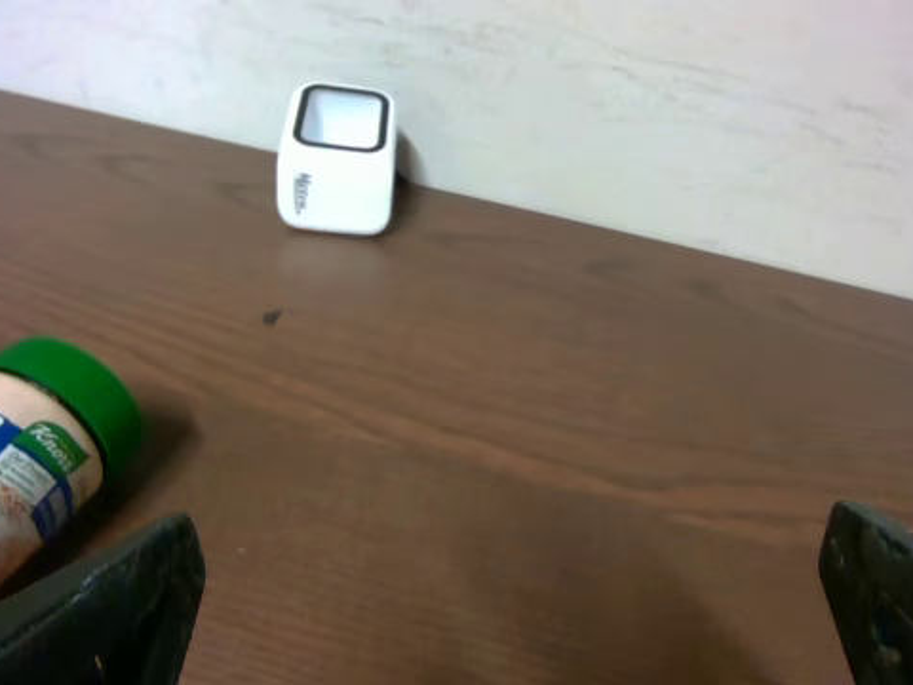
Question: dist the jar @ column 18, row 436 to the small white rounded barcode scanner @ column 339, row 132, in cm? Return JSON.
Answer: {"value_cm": 34.8}

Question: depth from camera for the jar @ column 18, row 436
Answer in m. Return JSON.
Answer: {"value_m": 0.210}

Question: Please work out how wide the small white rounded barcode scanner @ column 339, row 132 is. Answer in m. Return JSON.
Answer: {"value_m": 0.086}

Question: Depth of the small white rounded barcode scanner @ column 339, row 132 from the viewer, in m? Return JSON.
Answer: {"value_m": 0.493}

